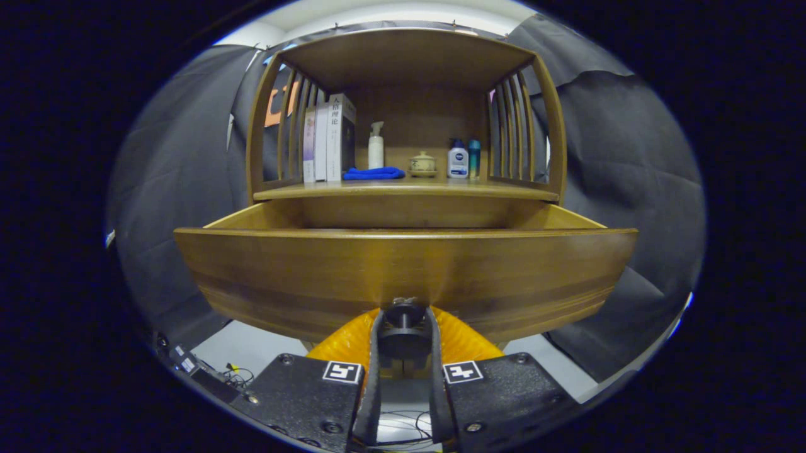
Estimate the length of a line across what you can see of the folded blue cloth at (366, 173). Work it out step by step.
True span: about 14.8 cm
Edge pixels: (343, 174), (404, 172)
Span in pixels = sqrt((404 - 343)^2 + (174 - 172)^2) = 61 px
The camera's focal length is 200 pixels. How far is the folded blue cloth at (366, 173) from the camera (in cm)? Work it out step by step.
Depth = focal length * true span / span in pixels = 200 * 14.8 / 61 = 48.5 cm
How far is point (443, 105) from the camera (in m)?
0.516
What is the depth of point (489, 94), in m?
0.462
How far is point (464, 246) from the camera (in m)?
0.126
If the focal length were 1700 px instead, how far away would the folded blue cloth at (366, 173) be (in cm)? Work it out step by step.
Depth = focal length * true span / span in pixels = 1700 * 14.8 / 61 = 412.5 cm
